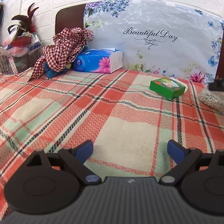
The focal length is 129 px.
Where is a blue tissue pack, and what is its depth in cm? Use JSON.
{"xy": [98, 61], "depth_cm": 33.7}
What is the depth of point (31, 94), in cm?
23.9
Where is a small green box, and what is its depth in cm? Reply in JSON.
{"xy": [167, 88], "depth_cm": 24.9}
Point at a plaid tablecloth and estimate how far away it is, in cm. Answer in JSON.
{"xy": [116, 107], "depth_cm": 21.9}
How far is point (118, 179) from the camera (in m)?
0.061
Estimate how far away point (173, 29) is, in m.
0.318
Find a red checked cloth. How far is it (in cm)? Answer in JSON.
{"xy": [64, 50], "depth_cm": 29.6}
